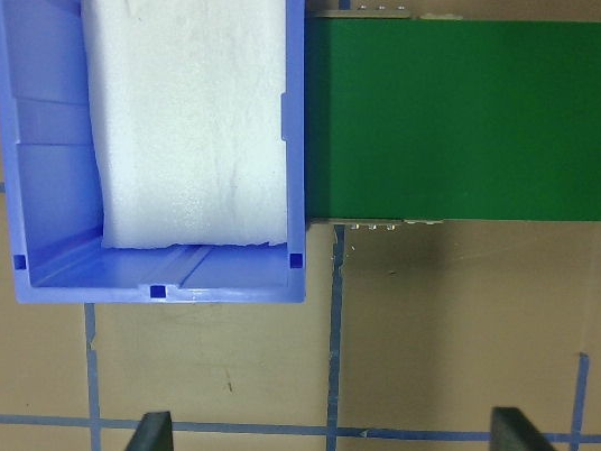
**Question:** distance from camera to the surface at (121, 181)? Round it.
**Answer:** Around 44 cm

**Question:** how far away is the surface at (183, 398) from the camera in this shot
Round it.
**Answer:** Around 52 cm

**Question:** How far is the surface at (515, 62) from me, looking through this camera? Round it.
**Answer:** Around 39 cm

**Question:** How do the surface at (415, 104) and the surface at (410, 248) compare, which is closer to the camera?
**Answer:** The surface at (415, 104)

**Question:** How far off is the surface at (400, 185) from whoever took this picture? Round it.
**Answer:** Around 41 cm

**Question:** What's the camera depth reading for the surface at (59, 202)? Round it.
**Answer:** Around 40 cm

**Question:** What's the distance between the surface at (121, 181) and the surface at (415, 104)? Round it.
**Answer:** Around 25 cm

